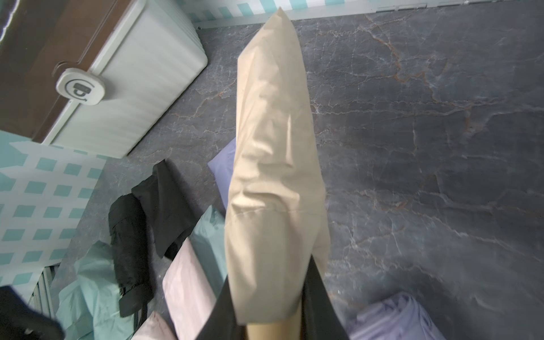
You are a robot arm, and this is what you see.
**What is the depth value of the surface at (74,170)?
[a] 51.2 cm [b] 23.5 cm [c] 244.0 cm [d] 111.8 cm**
[a]

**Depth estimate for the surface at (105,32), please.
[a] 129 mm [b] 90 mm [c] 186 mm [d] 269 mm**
[d]

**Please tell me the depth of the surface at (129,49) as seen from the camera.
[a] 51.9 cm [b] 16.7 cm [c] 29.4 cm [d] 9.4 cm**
[c]

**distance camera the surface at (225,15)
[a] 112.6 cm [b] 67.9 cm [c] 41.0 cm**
[c]

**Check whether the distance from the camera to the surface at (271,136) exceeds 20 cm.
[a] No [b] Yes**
[a]

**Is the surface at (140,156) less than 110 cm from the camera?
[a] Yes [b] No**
[a]

